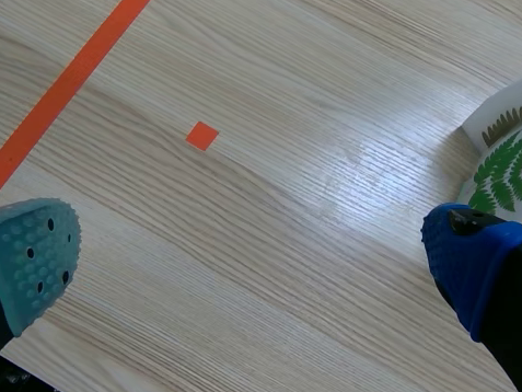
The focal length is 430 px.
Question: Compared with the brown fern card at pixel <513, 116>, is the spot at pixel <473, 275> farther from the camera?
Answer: No.

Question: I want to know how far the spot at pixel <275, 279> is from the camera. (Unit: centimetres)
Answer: 32.1

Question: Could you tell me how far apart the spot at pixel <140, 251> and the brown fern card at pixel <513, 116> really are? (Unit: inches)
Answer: 11.4

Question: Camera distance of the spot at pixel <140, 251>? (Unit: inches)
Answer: 12.8

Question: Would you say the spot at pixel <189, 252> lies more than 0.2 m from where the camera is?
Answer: Yes.

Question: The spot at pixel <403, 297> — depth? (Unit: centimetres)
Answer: 31.8

